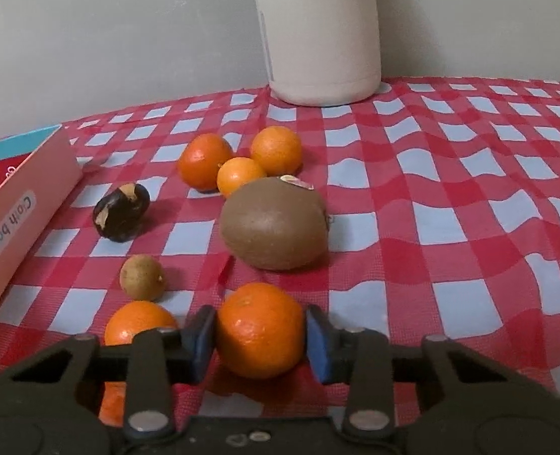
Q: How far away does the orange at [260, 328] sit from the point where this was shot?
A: 12 cm, roughly.
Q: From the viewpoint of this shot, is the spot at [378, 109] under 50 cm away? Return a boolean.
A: True
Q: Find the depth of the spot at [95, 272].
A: Maybe 22 cm.
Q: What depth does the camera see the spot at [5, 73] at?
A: I'd say 49 cm.
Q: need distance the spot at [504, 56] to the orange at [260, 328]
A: It's about 54 cm.
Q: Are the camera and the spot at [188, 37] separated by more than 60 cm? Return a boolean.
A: False
